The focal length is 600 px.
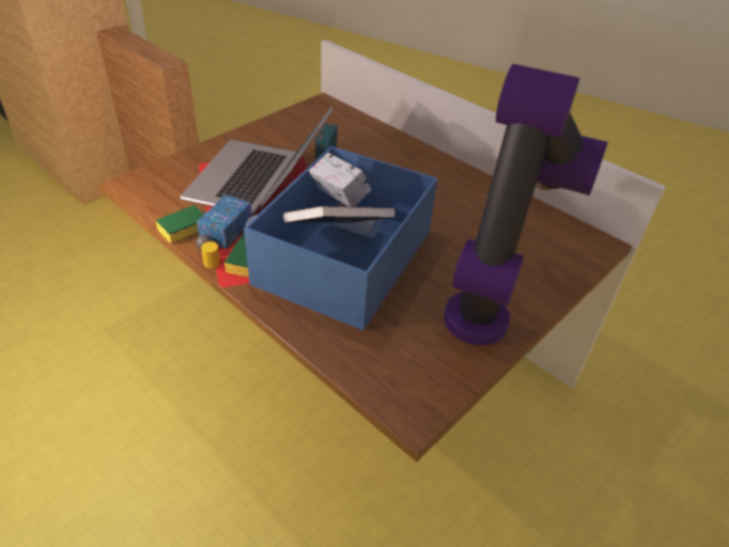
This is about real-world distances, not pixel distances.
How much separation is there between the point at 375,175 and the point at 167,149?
1.10 metres

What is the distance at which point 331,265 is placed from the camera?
4.123ft

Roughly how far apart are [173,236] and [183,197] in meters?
0.18

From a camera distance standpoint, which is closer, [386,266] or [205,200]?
[386,266]

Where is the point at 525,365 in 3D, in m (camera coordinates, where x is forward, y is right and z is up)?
(2.072, 0.544, -0.312)

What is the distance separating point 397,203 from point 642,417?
3.531 ft

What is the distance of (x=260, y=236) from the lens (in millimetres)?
1303

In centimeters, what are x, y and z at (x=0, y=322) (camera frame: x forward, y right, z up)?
(208.7, -127.5, -17.0)

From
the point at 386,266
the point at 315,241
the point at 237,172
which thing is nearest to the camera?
the point at 386,266

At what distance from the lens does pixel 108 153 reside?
2.56 m

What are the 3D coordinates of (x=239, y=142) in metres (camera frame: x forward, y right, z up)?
(1.874, -0.390, 0.410)

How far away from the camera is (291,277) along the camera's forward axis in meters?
1.34

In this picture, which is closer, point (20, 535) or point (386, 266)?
point (386, 266)

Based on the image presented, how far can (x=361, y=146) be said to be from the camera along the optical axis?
191.3 cm

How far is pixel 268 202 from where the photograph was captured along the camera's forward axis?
1670 mm

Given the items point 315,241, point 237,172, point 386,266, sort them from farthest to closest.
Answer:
point 237,172
point 315,241
point 386,266

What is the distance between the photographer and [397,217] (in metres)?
1.62

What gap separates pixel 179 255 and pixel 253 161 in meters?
0.43

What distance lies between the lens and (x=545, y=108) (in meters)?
1.04

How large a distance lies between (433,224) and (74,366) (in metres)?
1.26

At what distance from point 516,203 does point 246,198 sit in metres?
0.80

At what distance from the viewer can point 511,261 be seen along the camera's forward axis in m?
1.22

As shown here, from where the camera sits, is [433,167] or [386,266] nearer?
[386,266]
